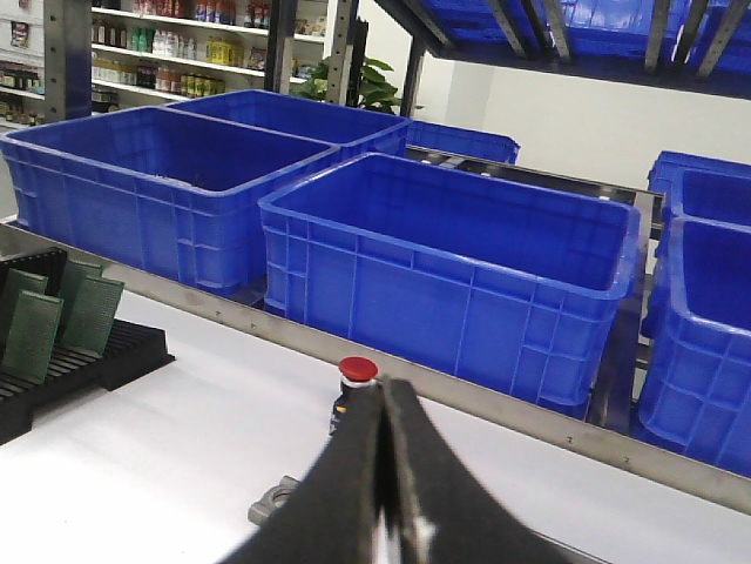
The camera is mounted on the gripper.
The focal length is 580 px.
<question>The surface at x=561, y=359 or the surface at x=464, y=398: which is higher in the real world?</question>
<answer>The surface at x=561, y=359 is higher.</answer>
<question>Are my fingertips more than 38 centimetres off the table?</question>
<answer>Nope.</answer>
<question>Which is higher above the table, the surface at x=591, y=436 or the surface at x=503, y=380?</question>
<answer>The surface at x=503, y=380 is higher.</answer>
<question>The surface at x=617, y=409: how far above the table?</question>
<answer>Its height is 4.1 centimetres.</answer>
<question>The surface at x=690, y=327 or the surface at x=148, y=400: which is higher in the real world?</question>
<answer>It's the surface at x=690, y=327.</answer>
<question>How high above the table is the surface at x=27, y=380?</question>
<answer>It's 3.6 centimetres up.</answer>
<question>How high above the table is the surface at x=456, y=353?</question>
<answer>It's 6.1 centimetres up.</answer>
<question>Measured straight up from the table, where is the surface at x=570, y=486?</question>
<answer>Its height is 0.0 centimetres.</answer>
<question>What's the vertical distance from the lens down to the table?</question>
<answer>The camera is at 34.2 centimetres.</answer>
